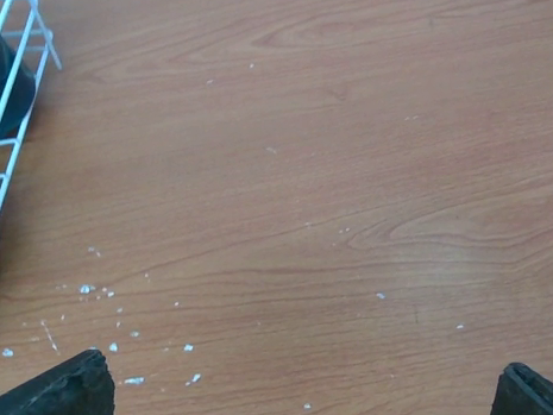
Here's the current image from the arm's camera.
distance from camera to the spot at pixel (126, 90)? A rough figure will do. ~38 cm
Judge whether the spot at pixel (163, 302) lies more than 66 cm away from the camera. No
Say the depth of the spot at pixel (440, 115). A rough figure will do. ~33 cm
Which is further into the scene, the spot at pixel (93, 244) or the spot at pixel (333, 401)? The spot at pixel (93, 244)
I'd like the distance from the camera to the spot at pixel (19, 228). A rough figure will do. ~32 cm
